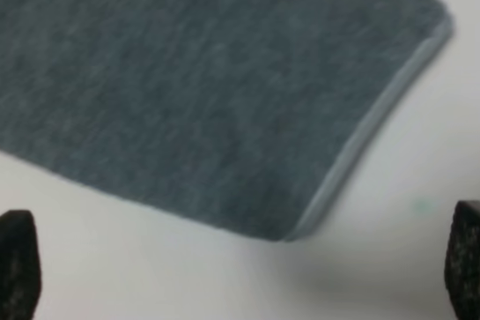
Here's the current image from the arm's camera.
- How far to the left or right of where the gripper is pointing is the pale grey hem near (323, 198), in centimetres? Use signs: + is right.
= 5.1
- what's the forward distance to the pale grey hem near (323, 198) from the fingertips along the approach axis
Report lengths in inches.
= 5.0
